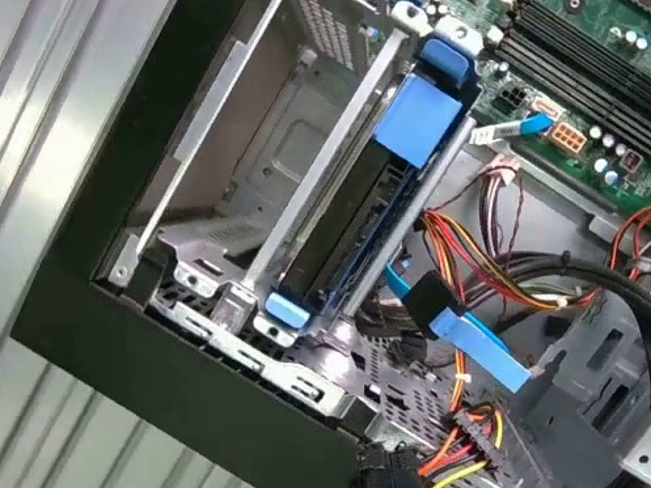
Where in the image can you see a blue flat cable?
[470, 335]

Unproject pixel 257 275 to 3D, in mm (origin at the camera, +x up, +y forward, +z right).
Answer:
(-12, 197, -26)

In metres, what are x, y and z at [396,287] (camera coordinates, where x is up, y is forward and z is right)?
(-0.020, 0.241, 0.033)

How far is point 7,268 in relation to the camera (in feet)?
1.214

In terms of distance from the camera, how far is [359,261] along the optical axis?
7.85 inches

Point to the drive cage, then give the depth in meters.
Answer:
(235, 185), 0.344 meters

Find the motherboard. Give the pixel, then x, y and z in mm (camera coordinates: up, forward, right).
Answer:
[608,47], at (115, 303, 166)

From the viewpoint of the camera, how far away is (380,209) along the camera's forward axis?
19.2cm

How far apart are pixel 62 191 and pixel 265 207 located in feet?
0.463

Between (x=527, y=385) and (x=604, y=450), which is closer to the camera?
(x=604, y=450)

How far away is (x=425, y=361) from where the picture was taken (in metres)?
0.315

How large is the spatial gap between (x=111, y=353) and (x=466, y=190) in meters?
0.232

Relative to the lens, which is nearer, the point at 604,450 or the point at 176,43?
the point at 176,43

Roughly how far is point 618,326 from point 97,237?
26.3 centimetres

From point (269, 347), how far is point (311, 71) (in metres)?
0.205

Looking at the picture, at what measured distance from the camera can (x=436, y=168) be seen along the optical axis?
19.3 cm

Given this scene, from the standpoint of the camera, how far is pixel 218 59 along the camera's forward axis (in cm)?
17.4

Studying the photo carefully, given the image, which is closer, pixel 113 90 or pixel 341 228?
pixel 341 228

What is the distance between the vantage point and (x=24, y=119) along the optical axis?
358mm

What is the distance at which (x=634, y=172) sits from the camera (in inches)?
11.94
